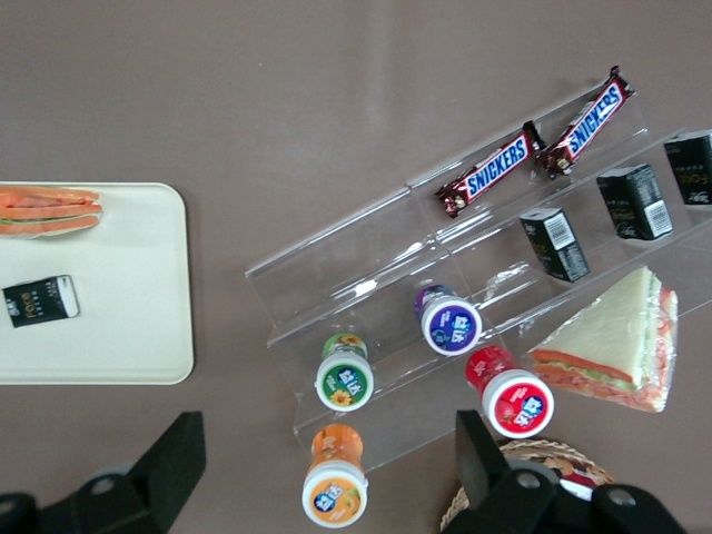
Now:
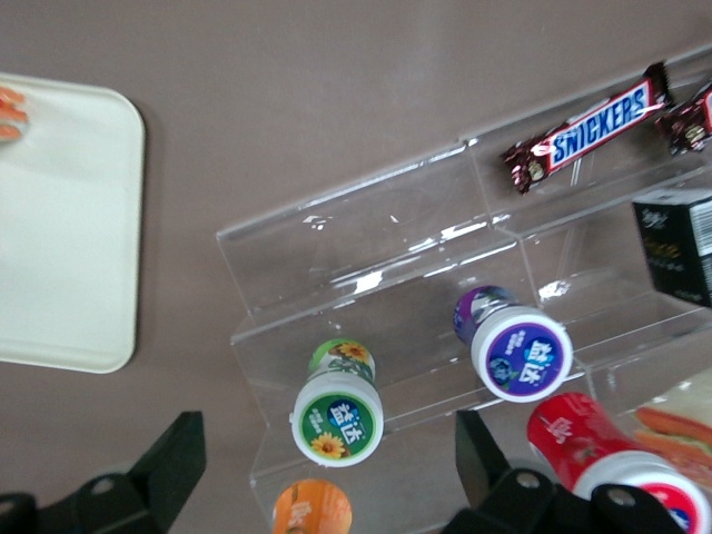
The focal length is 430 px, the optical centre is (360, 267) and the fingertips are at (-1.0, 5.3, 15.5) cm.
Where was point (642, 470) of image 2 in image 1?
[513, 377]
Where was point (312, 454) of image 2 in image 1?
[331, 405]
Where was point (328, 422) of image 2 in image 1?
[339, 382]
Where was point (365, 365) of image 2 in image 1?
[359, 348]
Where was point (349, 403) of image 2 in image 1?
[350, 369]
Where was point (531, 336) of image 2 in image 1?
[454, 313]
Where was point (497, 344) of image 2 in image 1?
[434, 321]
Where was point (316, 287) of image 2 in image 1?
[319, 301]
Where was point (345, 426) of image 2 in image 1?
[349, 384]
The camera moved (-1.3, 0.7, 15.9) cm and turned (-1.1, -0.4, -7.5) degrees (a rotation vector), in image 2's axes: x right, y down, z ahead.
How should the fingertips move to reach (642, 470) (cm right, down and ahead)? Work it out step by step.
Match in image 1: (513, 377)
Lens distortion: small
Without the rotation = (513, 377) rotated by (1.1, 0.4, 7.5) degrees = (500, 388)
Parallax in x = 500 − 642 = -142 px
Pixels from centre = 500 − 360 = 140 px
Depth = (focal length × move right − pixels from centre × move ahead) / parallax = (430 × (-1.3) − 140 × 15.9) / (-142) = (-559 − 2226) / (-142) = -2785 / (-142) = 19.6 cm
Right of the camera ≈ 13.0 cm
Down from the camera ≈ 9.4 cm
From the fingertips = (right, down, depth) − fingertips = (13.0, 9.4, 19.6) − (-1.0, 5.3, 15.5) = (14.0, 4.1, 4.1) cm
Would closing now pinch that exact spot? no
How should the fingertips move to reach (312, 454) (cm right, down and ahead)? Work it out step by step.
Match in image 1: (331, 405)
Lens distortion: small
Without the rotation = (331, 405) rotated by (1.1, 0.4, 7.5) degrees = (317, 391)
Parallax in y = 391 − 454 = -63 px
Pixels from centre = 391 − 267 = 124 px
Depth = (focal length × move down − pixels from centre × move ahead) / parallax = (430 × 0.7 − 124 × 15.9) / (-63) = (301 − 1971.6) / (-63) = -1670.6 / (-63) = 26.5 cm
Right of the camera = (x − centre x) × depth / focal length = (312 − 360) × 26.5 / 430 = -3.0 cm
Down from the camera = (y − centre y) × depth / focal length = (454 − 267) × 26.5 / 430 = 11.5 cm
From the fingertips = (right, down, depth) − fingertips = (-3.0, 11.5, 26.5) − (-1.0, 5.3, 15.5) = (-2.0, 6.2, 11.0) cm
Would closing now pinch that exact spot? no
